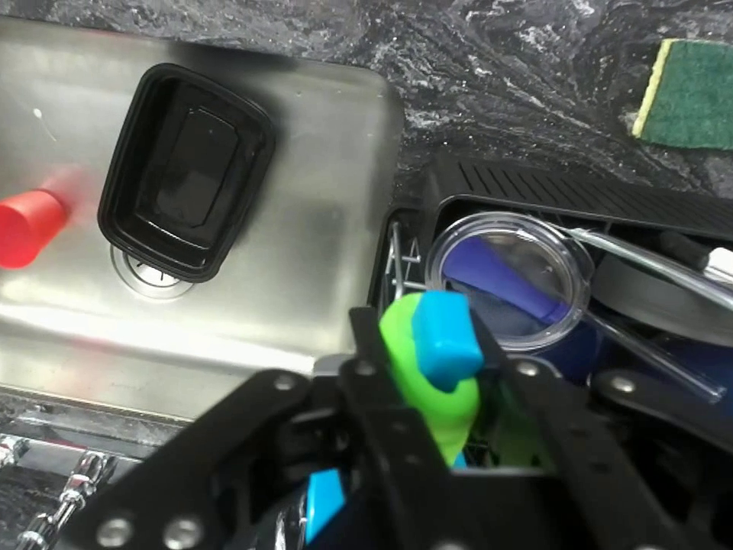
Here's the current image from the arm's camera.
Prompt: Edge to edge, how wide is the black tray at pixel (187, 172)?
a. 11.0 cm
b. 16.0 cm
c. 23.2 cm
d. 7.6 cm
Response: b

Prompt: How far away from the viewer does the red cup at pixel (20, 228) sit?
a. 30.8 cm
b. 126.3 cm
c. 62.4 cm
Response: c

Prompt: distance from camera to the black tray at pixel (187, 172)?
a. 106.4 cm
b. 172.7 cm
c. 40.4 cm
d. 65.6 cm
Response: d

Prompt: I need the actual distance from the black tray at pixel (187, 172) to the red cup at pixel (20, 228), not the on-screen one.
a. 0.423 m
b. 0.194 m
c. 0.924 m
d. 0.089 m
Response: b

